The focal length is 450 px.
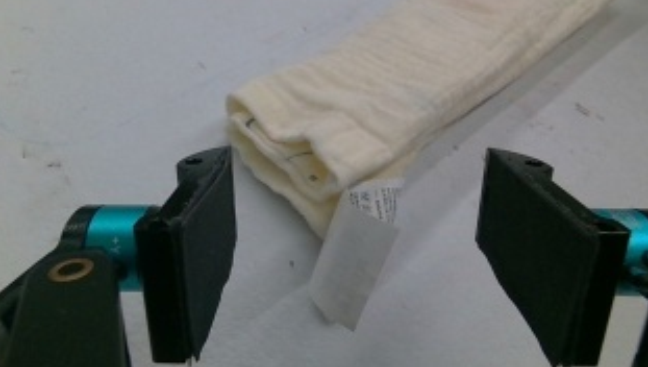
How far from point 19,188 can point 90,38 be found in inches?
3.85

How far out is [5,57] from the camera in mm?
216

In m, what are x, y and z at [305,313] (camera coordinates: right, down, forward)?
(-0.007, 0.045, 0.158)

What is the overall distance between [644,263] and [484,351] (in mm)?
93

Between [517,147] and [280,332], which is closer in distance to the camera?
[280,332]

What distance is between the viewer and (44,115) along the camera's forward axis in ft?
0.647

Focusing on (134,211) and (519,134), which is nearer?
(134,211)

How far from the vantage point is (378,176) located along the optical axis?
0.166m

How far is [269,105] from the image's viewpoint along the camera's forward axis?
18.1cm

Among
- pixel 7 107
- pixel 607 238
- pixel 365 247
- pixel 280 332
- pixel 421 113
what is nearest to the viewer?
pixel 607 238

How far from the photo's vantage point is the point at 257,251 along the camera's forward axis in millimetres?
170

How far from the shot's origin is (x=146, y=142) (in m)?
0.194

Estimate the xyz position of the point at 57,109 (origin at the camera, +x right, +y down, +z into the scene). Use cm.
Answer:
(-12.1, -3.4, 20.0)

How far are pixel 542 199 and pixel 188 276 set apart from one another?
0.063m

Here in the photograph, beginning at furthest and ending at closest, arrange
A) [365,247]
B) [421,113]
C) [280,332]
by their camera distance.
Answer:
[421,113] > [280,332] > [365,247]

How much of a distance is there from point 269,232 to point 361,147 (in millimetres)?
48

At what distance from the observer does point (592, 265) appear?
0.232 feet

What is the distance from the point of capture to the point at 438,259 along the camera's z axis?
17.7cm

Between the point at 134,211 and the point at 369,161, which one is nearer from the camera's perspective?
the point at 134,211

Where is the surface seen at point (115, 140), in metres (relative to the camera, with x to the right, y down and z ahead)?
(-0.090, -0.019, 0.193)

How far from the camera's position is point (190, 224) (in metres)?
0.075

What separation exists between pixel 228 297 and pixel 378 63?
11.7cm

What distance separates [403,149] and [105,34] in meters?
0.173
